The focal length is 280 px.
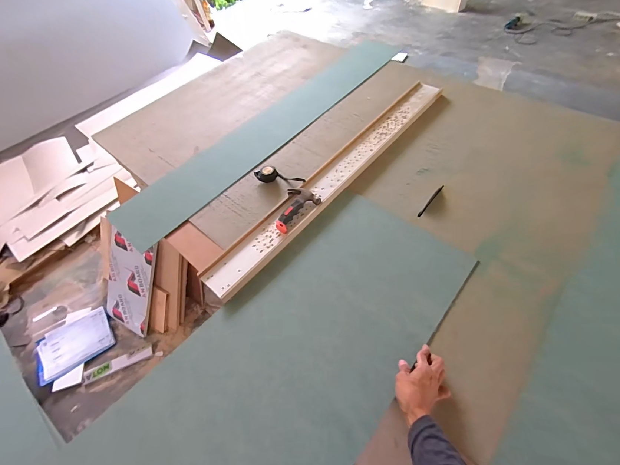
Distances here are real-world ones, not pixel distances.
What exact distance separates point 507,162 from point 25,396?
2607 millimetres

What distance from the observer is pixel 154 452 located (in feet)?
1.70

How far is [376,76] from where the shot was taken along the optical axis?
127.0cm

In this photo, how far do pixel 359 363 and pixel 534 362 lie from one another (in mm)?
368

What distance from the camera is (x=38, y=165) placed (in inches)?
82.18

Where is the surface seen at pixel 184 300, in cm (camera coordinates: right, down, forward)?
(-65.2, 35.0, 145.6)

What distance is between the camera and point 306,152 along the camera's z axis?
3.407 feet

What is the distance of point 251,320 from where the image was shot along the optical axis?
67.4 centimetres

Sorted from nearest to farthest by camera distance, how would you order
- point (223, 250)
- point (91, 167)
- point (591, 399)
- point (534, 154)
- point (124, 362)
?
point (591, 399) → point (223, 250) → point (534, 154) → point (124, 362) → point (91, 167)

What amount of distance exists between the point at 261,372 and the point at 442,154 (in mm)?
874

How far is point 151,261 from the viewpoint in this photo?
1379mm

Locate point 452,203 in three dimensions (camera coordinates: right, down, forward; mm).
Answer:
(424, -88, 839)

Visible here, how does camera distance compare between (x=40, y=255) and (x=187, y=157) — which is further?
(x=40, y=255)

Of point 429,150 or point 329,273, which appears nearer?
point 329,273

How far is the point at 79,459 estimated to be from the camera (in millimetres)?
521

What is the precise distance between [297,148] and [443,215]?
56.0 cm

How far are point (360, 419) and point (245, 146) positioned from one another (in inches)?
37.95

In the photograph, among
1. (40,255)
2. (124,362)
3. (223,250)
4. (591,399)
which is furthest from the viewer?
(40,255)

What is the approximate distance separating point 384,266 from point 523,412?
0.39 m

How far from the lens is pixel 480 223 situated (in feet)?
2.55

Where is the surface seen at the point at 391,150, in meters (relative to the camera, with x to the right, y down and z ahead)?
(0.283, -0.286, 0.984)

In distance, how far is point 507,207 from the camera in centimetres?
79.9
